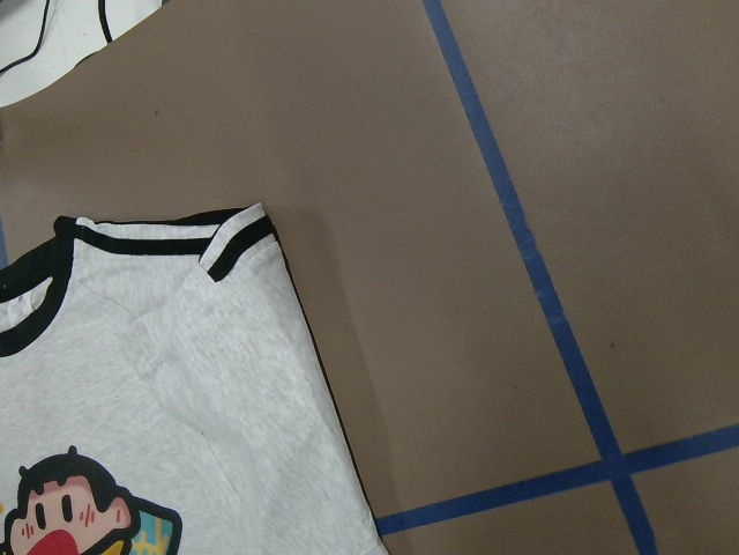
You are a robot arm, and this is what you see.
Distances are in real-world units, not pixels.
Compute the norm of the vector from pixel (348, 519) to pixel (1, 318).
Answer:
Approx. 0.339 m
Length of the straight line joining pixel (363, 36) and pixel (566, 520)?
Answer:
Approx. 0.310 m
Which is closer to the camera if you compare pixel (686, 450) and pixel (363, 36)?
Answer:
Pixel (686, 450)
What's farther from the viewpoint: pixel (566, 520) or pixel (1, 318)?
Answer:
Pixel (1, 318)
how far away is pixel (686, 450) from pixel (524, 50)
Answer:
Approx. 0.230 m
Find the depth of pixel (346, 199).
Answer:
Approx. 0.340 m
